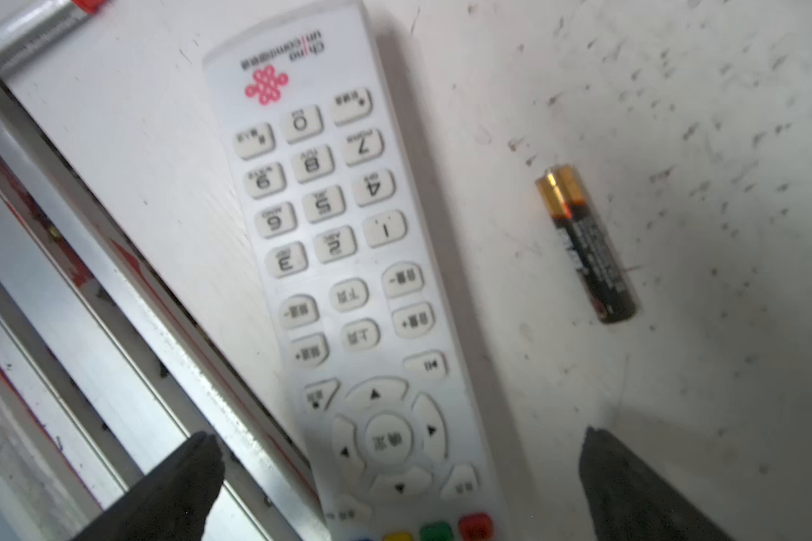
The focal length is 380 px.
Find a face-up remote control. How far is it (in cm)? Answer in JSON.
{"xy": [349, 266], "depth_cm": 10.1}
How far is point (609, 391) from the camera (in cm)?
11.0
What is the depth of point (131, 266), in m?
0.133
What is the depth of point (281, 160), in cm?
10.4
